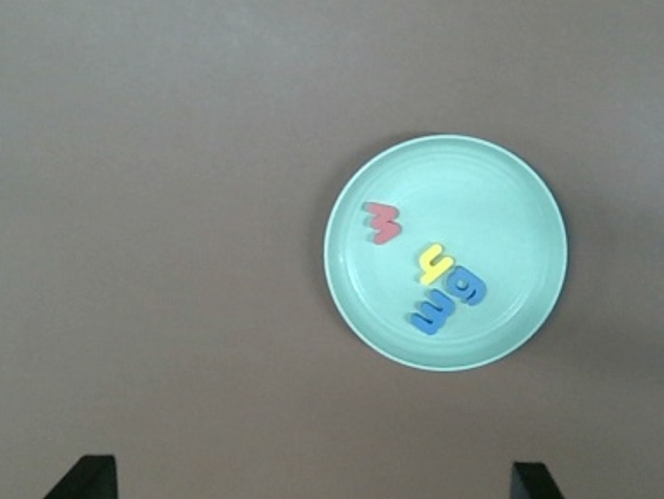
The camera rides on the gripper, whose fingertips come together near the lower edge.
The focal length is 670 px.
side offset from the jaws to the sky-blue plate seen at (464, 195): right 4.0 inches
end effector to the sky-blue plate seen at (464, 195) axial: 16.1 inches
